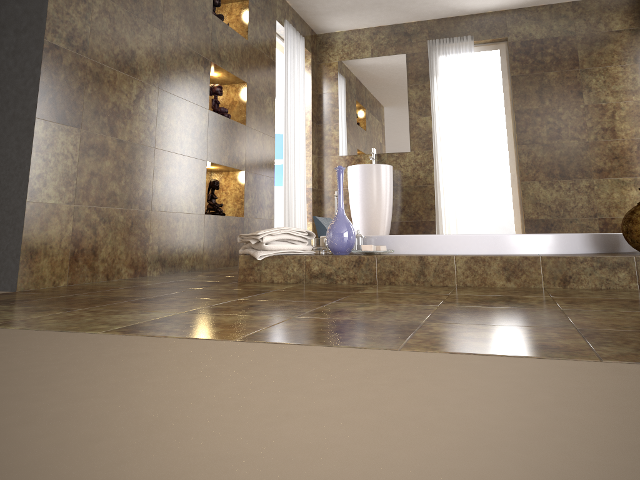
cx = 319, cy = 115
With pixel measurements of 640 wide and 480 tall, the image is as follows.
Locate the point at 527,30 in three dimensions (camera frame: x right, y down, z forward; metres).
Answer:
(2.11, -0.87, 5.51)

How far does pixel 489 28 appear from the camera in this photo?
222 inches

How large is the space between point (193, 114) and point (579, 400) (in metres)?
3.11

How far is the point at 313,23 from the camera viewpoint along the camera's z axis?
5.94 meters

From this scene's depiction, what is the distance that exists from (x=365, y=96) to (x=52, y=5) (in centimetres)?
386

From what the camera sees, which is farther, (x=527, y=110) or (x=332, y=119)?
(x=332, y=119)

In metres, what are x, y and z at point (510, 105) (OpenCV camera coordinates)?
(1.94, -0.11, 5.51)

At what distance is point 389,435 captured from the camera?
565 millimetres

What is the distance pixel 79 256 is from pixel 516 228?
4117 millimetres

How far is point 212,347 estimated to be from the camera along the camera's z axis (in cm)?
103

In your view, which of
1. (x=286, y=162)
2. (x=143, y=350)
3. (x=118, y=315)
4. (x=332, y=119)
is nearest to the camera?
(x=143, y=350)

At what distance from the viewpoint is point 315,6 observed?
551cm

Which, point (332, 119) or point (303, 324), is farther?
point (332, 119)

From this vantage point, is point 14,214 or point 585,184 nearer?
point 14,214

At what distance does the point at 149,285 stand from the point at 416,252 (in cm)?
119

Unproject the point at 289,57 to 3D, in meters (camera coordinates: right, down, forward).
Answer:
(-0.29, -0.56, 5.22)

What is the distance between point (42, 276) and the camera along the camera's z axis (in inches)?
90.2

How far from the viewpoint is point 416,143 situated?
18.5ft

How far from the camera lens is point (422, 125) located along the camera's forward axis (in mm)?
5649

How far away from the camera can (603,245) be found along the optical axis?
7.97ft

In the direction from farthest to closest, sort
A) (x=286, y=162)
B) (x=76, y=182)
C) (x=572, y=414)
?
1. (x=286, y=162)
2. (x=76, y=182)
3. (x=572, y=414)

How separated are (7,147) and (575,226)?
15.3ft

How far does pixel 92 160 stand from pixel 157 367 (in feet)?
6.41
